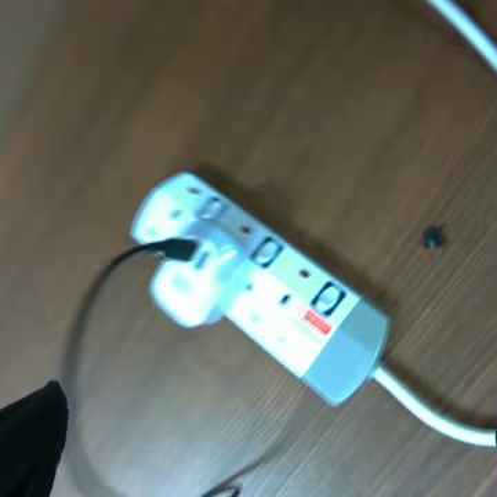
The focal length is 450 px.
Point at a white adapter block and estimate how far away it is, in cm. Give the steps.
Pixel: (249, 280)
Endpoints: (138, 213), (366, 379)
Size in pixels = sqrt((366 - 138)**2 + (379 - 213)**2) = 282 px
Physical size ~ 20.9 cm
Distance from the camera = focal length * physical size / size in pixels = 450 * 20.9 / 282 = 33.4 cm
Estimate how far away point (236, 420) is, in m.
0.334
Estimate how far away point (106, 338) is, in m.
0.383
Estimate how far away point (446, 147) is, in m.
0.296
